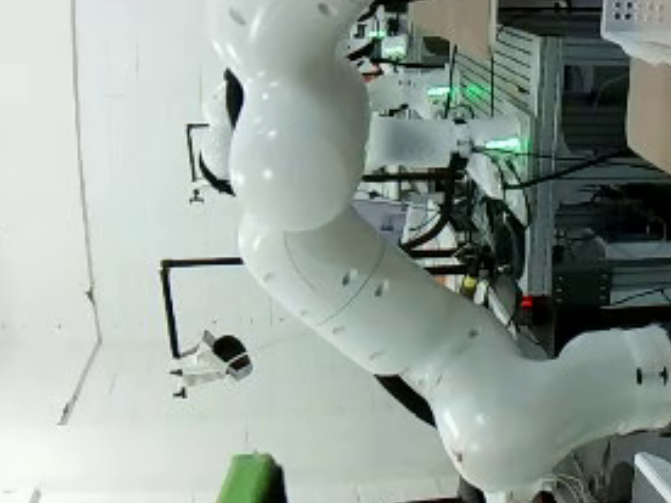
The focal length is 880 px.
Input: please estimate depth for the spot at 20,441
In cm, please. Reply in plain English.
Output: From the lens, the spot at 20,441 is about 426.0 cm away.
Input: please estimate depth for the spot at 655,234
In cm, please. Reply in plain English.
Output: From the lens, the spot at 655,234 is about 231.9 cm away.
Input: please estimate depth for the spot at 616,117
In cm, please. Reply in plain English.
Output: From the lens, the spot at 616,117 is about 240.4 cm away.
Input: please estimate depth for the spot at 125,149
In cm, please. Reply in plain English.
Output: From the lens, the spot at 125,149 is about 488.7 cm away.
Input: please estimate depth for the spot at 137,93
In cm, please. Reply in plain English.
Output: From the lens, the spot at 137,93 is about 478.5 cm away.
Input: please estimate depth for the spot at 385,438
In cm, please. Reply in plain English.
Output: From the lens, the spot at 385,438 is about 429.1 cm away.
